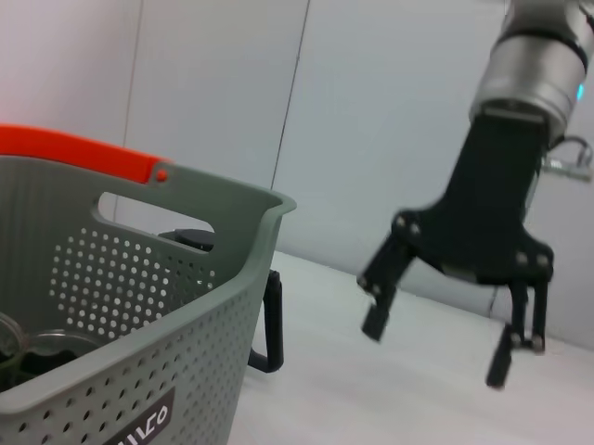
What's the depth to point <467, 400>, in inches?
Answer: The camera is separated from point <467, 400> by 22.5 inches.
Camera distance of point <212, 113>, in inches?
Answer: From where the picture was taken, point <212, 113> is about 36.8 inches away.
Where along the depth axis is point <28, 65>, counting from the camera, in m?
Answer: Along the camera's viewing axis, point <28, 65> is 0.458 metres out.
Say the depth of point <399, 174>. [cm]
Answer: From the viewpoint of this photo, point <399, 174> is 86.7 centimetres away.
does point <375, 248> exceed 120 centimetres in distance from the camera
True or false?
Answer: False.
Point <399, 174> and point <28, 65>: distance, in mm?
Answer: As the crow flies, point <399, 174> to point <28, 65> is 558 millimetres.
